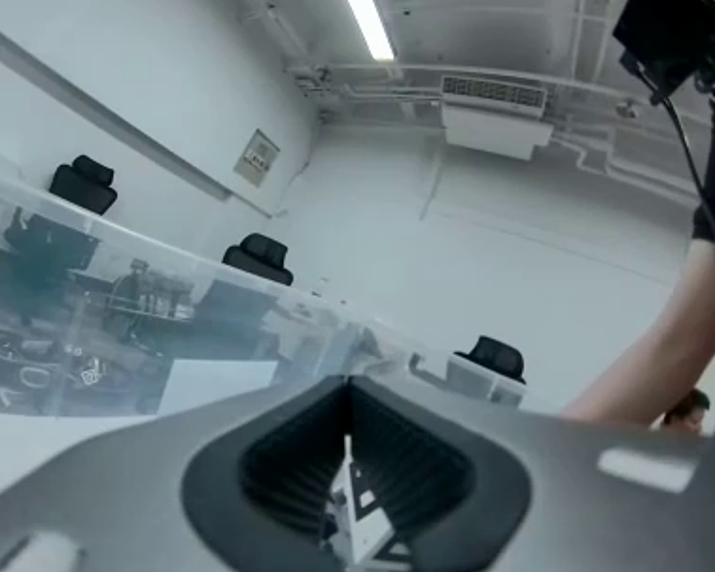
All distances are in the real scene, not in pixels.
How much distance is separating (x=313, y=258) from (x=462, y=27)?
2.727 m

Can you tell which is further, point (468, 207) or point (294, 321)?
point (468, 207)

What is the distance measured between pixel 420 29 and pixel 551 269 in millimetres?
2498

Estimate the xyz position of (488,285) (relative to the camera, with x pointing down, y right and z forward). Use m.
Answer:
(0.016, 1.195, 2.515)

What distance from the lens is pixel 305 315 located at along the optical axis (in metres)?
0.420

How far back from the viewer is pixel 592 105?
1.820 m

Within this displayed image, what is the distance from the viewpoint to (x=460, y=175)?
8.991 ft

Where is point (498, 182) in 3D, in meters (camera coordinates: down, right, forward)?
(-0.991, 1.432, 2.591)

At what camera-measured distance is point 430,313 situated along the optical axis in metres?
2.655

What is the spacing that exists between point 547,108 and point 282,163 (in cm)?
291.3

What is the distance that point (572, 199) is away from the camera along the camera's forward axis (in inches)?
91.07

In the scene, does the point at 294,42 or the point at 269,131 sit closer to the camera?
the point at 294,42

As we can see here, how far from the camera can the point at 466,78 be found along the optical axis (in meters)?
1.889

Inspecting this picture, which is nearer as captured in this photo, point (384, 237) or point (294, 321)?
point (294, 321)

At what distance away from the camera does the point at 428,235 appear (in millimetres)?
2765

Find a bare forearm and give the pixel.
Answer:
[674,355]

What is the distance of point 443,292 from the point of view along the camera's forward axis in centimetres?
264.3

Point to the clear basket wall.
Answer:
[14, 290]

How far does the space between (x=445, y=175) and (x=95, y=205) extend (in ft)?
10.507
